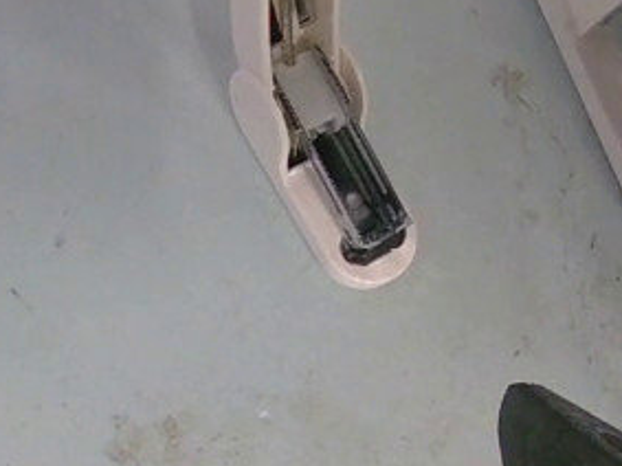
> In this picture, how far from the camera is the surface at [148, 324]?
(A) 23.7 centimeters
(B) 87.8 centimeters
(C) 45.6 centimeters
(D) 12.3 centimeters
(A) 23.7 centimeters
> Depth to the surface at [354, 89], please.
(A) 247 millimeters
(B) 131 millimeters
(A) 247 millimeters
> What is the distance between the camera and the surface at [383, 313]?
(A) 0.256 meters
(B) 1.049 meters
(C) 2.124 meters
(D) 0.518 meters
(A) 0.256 meters
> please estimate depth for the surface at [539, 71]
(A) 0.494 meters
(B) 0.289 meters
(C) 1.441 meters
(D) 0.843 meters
(B) 0.289 meters
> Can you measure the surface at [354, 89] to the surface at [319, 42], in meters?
0.015 meters.
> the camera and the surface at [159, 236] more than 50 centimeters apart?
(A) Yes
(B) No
(B) No
